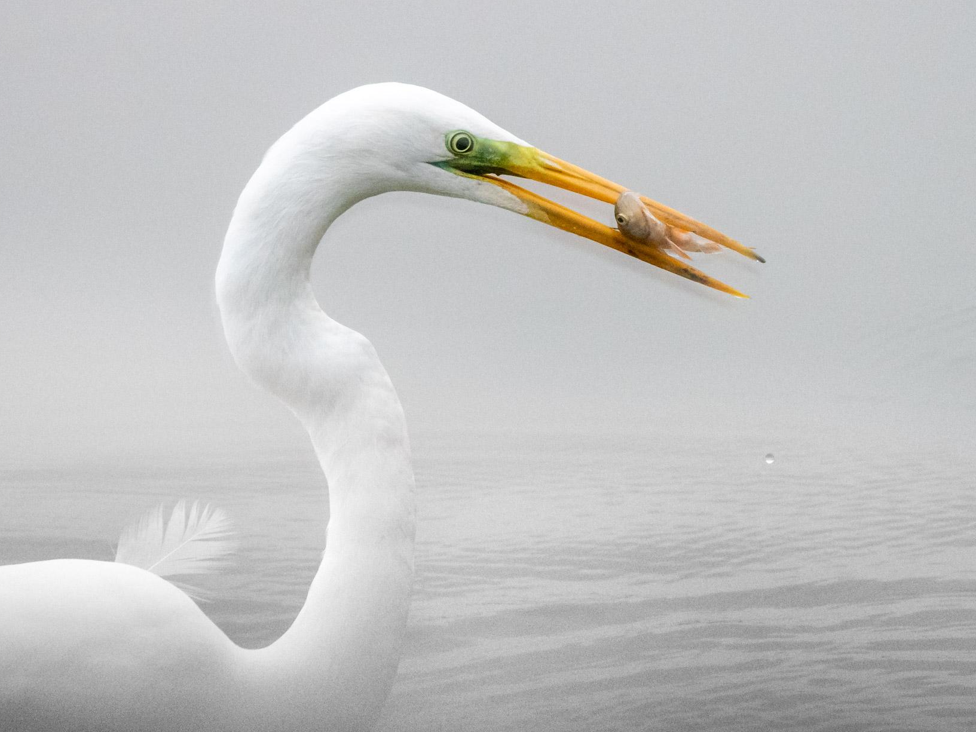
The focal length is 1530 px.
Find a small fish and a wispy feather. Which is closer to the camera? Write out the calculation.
Small fish: at (656, 229), depth: about 62.9 cm
Wispy feather: at (179, 543), depth: about 72.9 cm
Comparison: 62.9 < 72.9
Closer to the camera: small fish
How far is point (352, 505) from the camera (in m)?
0.60
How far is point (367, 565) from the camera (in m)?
0.60
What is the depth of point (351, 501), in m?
0.60
